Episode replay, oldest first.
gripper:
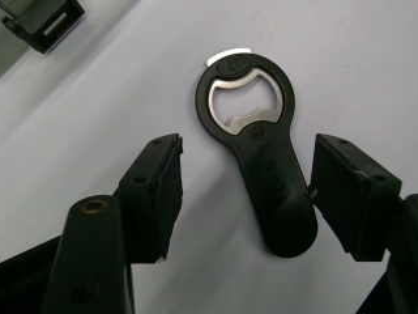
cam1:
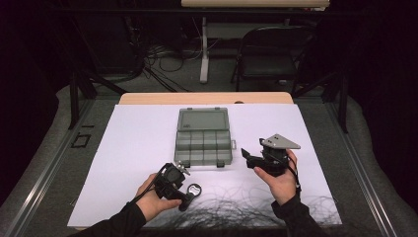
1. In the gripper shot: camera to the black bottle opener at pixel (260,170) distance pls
around 126 millimetres
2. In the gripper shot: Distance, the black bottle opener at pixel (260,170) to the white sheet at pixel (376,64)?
around 85 millimetres
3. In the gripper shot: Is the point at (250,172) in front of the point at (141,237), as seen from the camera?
no
